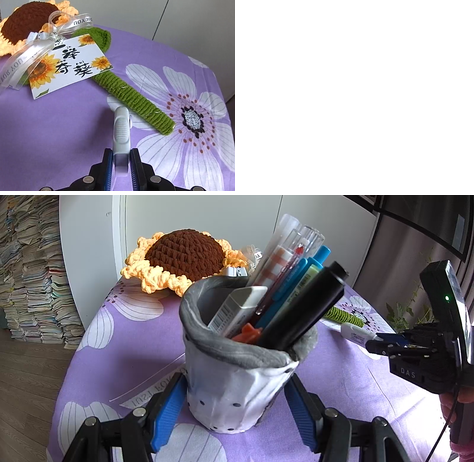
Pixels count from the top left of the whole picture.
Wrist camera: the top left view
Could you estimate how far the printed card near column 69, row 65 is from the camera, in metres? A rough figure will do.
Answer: 0.18 metres
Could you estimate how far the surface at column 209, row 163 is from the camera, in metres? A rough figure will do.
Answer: 0.15 metres
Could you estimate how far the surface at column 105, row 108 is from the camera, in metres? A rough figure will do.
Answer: 0.18 metres
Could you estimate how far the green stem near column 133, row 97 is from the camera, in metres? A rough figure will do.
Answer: 0.17 metres
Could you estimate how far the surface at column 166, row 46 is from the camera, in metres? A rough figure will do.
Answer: 0.34 metres
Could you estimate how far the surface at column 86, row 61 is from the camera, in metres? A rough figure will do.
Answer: 0.18 metres
